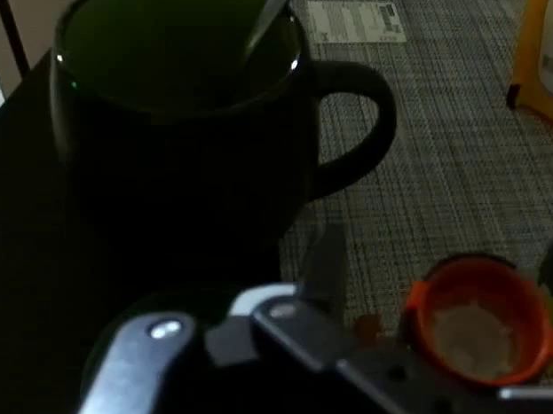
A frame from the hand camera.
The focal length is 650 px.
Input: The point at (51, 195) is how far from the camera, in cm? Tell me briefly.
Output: The point at (51, 195) appears at a camera distance of 33.2cm.
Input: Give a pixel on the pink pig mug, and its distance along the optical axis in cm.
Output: I can't answer that: there isn't a pink pig mug in the photo.
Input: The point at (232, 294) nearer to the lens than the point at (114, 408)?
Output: No.
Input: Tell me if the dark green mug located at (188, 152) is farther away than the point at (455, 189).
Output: No.
